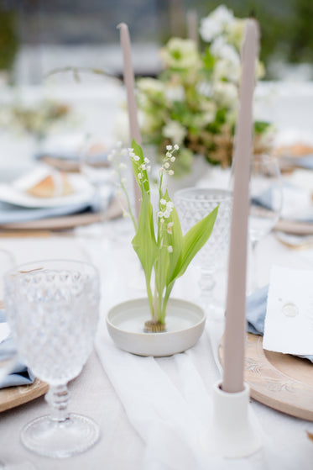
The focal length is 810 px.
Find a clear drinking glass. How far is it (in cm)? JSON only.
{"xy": [54, 344], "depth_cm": 66.6}
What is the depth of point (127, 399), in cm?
73.8
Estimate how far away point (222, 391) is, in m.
0.656
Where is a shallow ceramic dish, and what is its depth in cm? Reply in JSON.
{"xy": [155, 342], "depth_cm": 80.4}
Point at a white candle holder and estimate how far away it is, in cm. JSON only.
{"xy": [233, 425], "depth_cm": 65.4}
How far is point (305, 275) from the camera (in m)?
0.902
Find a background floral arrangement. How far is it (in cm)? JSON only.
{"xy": [199, 94], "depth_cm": 144.1}
